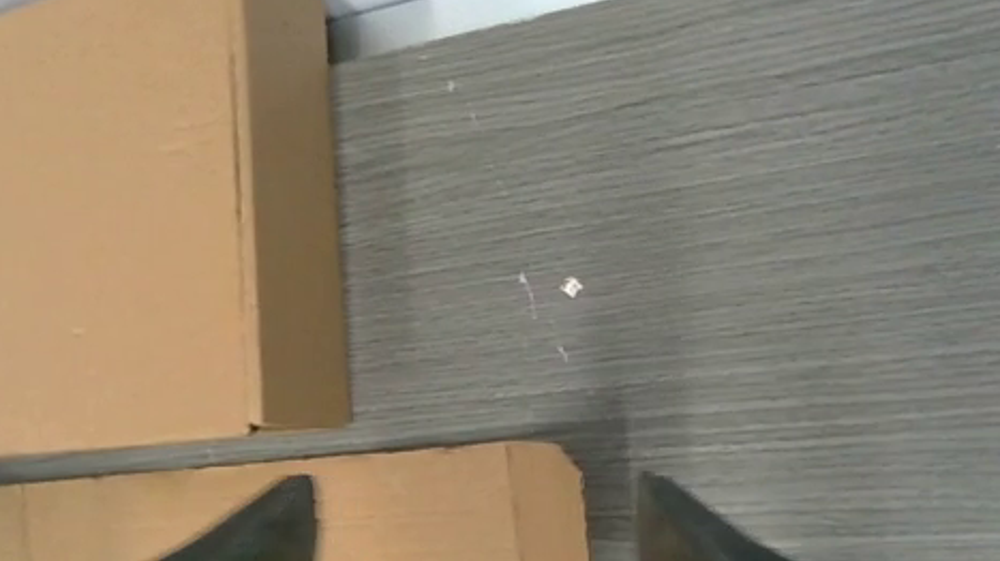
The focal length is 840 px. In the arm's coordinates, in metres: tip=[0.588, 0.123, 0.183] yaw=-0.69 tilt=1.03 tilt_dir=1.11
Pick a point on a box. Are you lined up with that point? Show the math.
Box: pixel (76, 238)
Going straight down, the gripper lands at: (638, 483)
Offset right in the image ≈ -0.201 m
Offset up in the image ≈ 0.093 m
Image right, in the arm's axes = (cos(yaw), sin(yaw)) = (cos(-0.69), sin(-0.69)) = (0.771, -0.637)
Image up, in the arm's axes = (-sin(yaw), cos(yaw)) = (0.637, 0.771)
Move = offset right × image right + offset up × image up = -0.201 × (0.771, -0.637) + 0.093 × (0.637, 0.771) = (-0.096, 0.200) m
Goal = tip + move = (0.588, 0.123) + (-0.096, 0.200) = (0.492, 0.323) m
Distance to move = √((-0.096)² + 0.200²) = 0.222 m
Lined up (within 0.02 m)? 0.222 ≥ 0.02, so no
